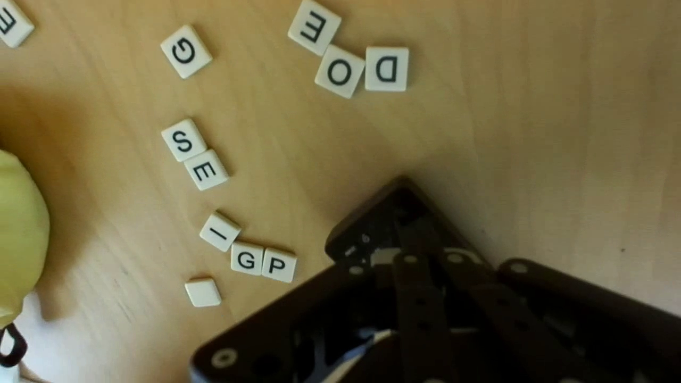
The range from the camera to the point at x=642, y=20 is 0.154 meters.
From the lens, the scattered letter tiles at x=247, y=258 is about 0.227 meters away.
Depth comparison of the point at x=261, y=351 and the point at x=321, y=257: the farther is the point at x=321, y=257.
Comparing the point at x=372, y=119 with the point at x=215, y=192, the nearer to the camera is the point at x=372, y=119.
From the lens, the point at x=14, y=98 is about 0.215 meters away.
The point at x=192, y=212 has a depth from the camera of 0.224 meters.
The vector from the scattered letter tiles at x=247, y=258 to the point at x=261, y=351 has a length of 0.145 meters.
